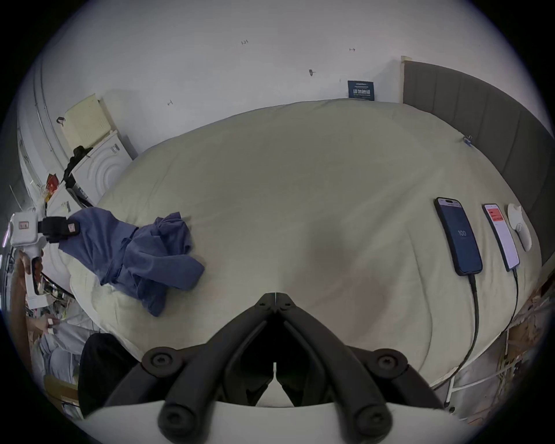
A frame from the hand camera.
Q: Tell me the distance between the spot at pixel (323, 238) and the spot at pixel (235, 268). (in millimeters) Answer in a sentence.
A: In the real scene, the spot at pixel (323, 238) and the spot at pixel (235, 268) are separated by 125 mm, point to point.
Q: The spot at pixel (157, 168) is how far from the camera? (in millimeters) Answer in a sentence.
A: The camera sees the spot at pixel (157, 168) at a depth of 565 mm.
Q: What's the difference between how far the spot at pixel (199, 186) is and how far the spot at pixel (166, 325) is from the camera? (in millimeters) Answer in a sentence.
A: Behind the spot at pixel (166, 325), at a greater camera distance, sits the spot at pixel (199, 186), by 187 mm.
